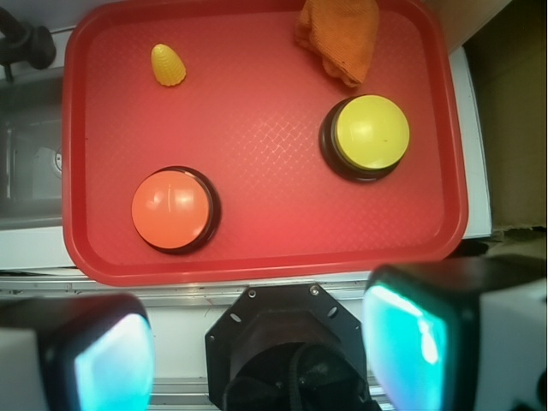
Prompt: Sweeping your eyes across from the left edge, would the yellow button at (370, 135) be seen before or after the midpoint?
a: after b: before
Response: a: after

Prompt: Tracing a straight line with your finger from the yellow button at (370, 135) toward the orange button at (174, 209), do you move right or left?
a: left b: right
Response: a: left

